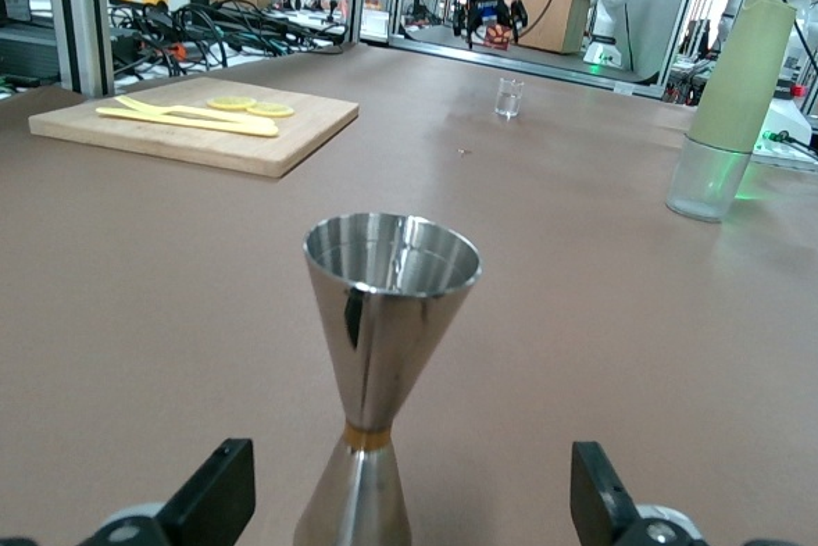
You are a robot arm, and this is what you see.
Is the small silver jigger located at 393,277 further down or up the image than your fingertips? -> up
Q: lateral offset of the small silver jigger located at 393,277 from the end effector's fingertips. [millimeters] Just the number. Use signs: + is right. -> -6
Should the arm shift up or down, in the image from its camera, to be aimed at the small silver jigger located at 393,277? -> up
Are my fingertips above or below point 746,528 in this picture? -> above
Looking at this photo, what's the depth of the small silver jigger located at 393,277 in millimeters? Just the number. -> 160
